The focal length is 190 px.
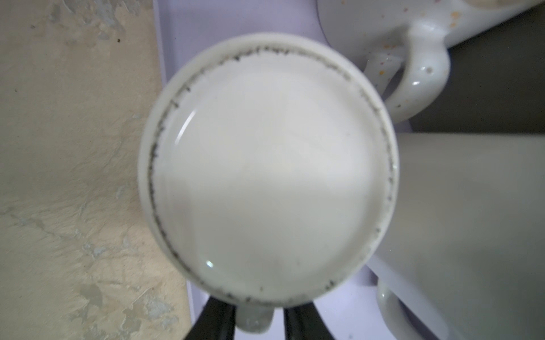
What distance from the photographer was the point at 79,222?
14.1cm

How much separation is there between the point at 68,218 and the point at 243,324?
153mm

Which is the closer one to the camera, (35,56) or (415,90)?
(415,90)

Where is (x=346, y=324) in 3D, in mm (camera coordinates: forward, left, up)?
(149, -66, -117)

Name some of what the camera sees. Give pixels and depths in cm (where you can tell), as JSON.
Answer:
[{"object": "white mug", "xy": [271, 168]}, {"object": "lilac tray", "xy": [189, 17], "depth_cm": 12.5}]

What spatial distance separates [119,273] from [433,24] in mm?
228

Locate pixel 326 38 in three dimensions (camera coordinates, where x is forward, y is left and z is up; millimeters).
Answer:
(126, -43, 78)

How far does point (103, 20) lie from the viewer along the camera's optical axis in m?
0.128

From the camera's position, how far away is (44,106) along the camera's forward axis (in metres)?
0.133

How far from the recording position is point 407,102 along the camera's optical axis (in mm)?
81

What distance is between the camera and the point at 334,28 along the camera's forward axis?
113mm

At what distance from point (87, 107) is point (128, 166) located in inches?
1.83

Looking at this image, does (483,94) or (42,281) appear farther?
(42,281)

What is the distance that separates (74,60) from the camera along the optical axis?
0.427ft

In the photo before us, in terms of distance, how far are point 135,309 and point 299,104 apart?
0.615ft

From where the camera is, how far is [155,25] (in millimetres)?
116

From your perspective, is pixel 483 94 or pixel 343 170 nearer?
pixel 343 170

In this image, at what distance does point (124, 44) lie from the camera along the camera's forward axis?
0.129 meters
